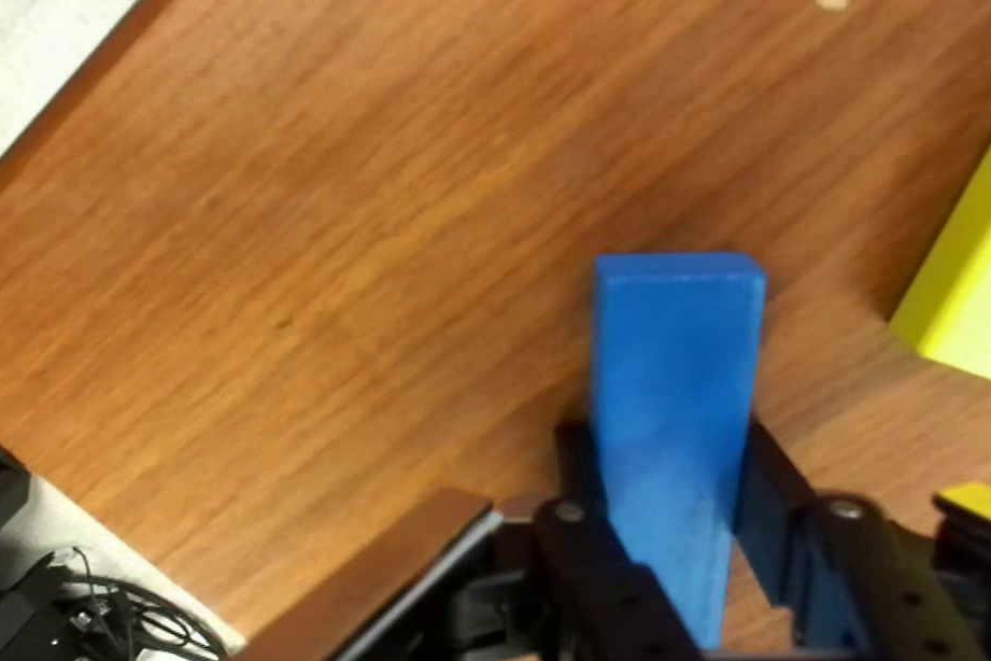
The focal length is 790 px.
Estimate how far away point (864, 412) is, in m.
0.177
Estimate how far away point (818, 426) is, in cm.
17.8
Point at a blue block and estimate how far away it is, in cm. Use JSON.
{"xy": [676, 355], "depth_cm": 14.8}
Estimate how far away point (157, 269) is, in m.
0.162
